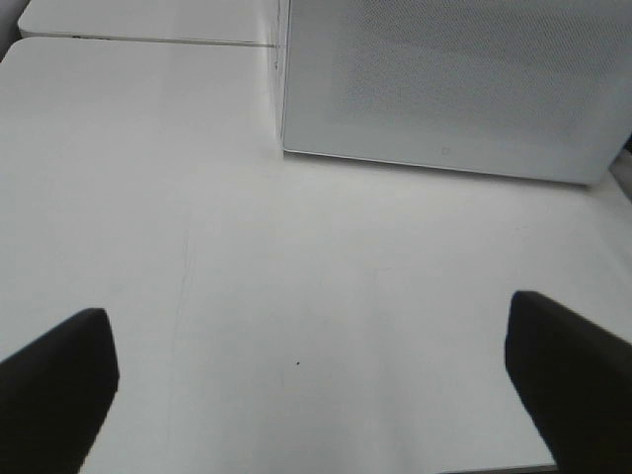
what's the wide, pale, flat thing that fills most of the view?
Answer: it looks like a tabletop or counter.
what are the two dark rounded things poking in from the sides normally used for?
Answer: they're used for gripping and picking things up.
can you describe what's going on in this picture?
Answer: it's a view down over a mostly bare, pale surface with a few tiny dark specks on it. a big grey boxy thing with a fine speckled texture sits along the top, and two dark gripper fingers poke in from the lower left and right.
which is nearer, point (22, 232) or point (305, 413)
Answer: point (305, 413)
